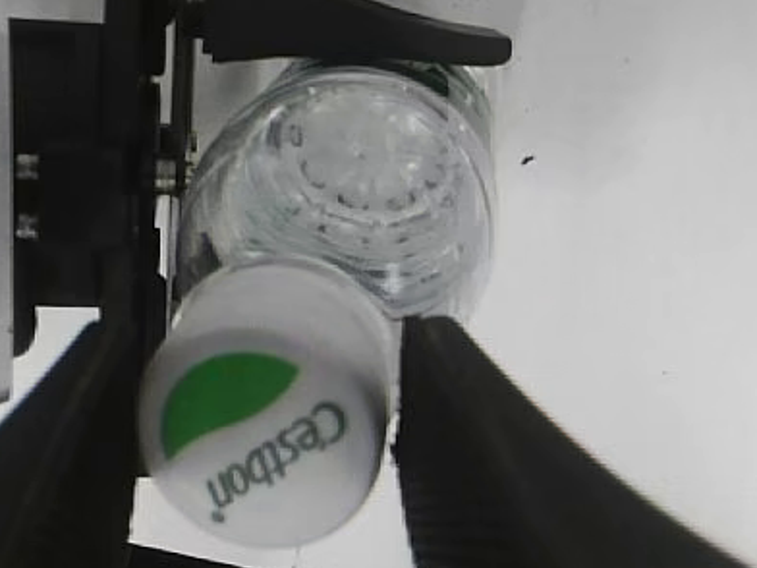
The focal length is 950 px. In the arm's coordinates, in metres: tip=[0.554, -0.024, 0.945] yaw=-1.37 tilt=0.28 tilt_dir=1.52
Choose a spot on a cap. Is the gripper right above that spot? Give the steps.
Cap: at (267, 429)
Where the gripper would land: (272, 389)
Gap right in the image ≈ 0.001 m
Gap up in the image ≈ 0.001 m
Image right, in the arm's axes = (cos(yaw), sin(yaw)) = (cos(-1.37), sin(-1.37)) = (0.199, -0.980)
Image up, in the arm's axes = (-sin(yaw), cos(yaw)) = (0.980, 0.199)
Move = gap right · image right + gap up · image up = 0.001 · (0.199, -0.980) + 0.001 · (0.980, 0.199) = (0.001, -0.001) m
Target = tip + move = (0.554, -0.024) + (0.001, -0.001) = (0.555, -0.025) m
Distance to move = √(0.001² + (-0.001)²) = 0.001 m
Lined up (within 0.02 m)? 0.001 < 0.02, so yes
